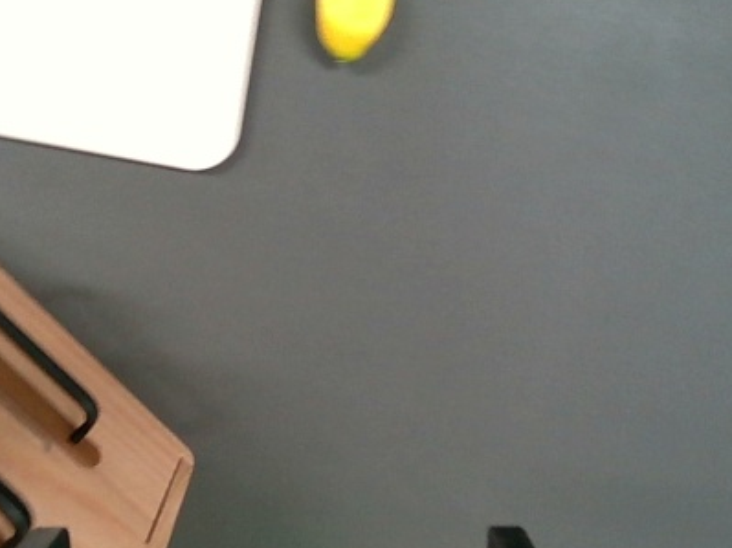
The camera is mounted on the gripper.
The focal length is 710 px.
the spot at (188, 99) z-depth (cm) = 56
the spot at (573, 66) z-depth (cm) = 58
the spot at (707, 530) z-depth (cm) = 69
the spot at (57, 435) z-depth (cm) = 48
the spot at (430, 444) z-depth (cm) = 65
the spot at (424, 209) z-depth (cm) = 60
